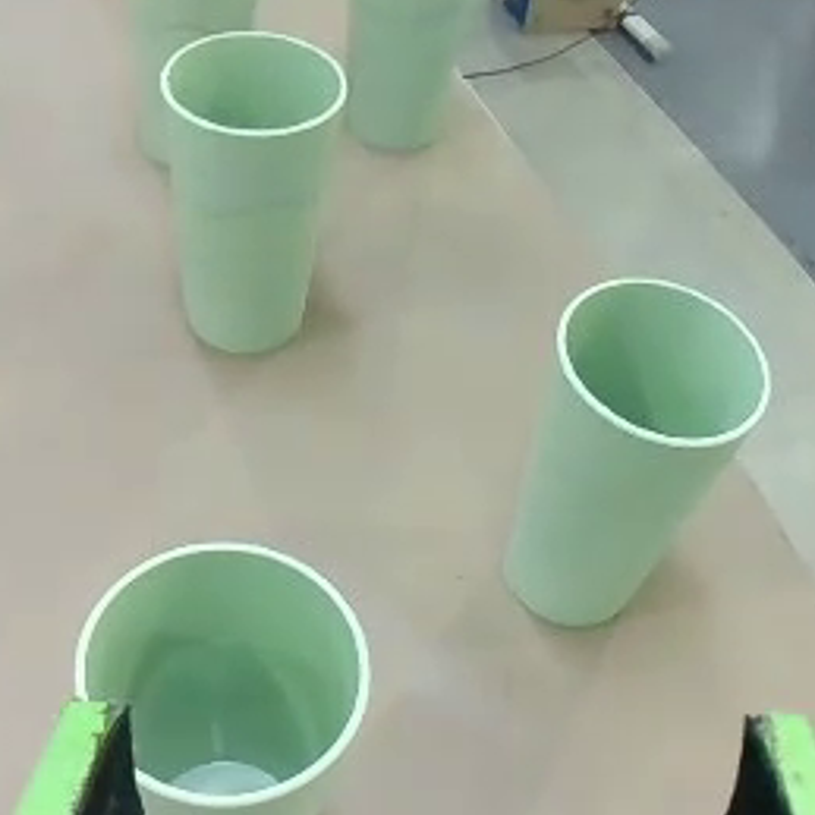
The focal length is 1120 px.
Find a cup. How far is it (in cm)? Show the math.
Position in the image: (659, 391)
Opposite edges: (536, 435), (717, 477)
Span in the image = √((717 - 536)² + (477 - 435)²) = 186 px
Real span ≈ 7.6 cm
Depth = focal length × real span / span in the image = 1120 × 7.6 / 186 = 45.8 cm
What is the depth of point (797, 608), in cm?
55.2
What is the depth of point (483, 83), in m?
2.438
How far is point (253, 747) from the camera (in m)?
0.445
